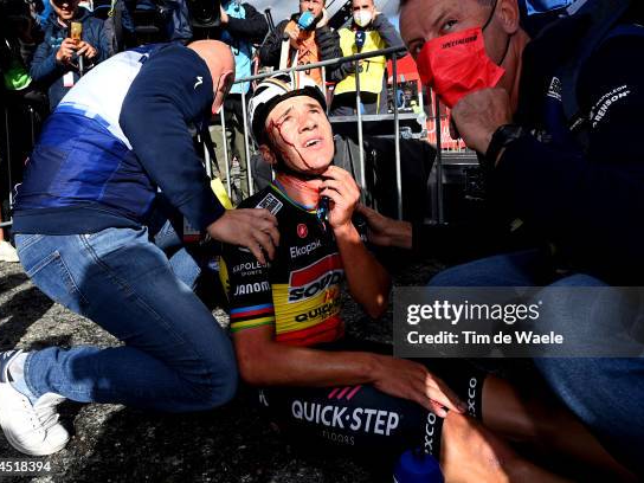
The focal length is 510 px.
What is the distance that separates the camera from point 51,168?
6.94 ft

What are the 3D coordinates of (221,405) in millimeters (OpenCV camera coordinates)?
(-419, 687, 2138)

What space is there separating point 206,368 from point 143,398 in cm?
30

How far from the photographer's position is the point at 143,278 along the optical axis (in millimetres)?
2055

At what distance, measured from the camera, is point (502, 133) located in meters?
1.44

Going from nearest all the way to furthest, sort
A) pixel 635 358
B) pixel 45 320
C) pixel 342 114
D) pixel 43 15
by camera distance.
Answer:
pixel 635 358 → pixel 45 320 → pixel 342 114 → pixel 43 15

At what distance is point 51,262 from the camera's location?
6.87ft

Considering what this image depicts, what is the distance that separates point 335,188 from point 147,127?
81 centimetres

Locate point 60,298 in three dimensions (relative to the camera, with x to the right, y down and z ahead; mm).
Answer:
(-1102, 243, 2164)

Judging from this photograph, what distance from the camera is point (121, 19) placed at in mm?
2547

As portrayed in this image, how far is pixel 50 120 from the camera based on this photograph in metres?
2.24

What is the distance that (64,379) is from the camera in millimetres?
2102

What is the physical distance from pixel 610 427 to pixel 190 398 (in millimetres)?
1515

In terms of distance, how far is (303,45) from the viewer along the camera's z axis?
18.6ft

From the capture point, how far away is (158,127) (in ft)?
6.53

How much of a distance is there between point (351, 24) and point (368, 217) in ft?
15.1

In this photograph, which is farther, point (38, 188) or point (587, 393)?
point (38, 188)

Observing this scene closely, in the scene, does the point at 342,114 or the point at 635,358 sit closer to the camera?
the point at 635,358

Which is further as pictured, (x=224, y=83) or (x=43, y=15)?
(x=43, y=15)

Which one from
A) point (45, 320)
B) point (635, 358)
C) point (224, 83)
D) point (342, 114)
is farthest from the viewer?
point (342, 114)

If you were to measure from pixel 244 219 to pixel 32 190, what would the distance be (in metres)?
0.92

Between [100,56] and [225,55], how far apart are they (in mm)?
3335

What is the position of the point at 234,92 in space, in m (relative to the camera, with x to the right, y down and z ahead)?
(-0.94, -1.61, 5.52)
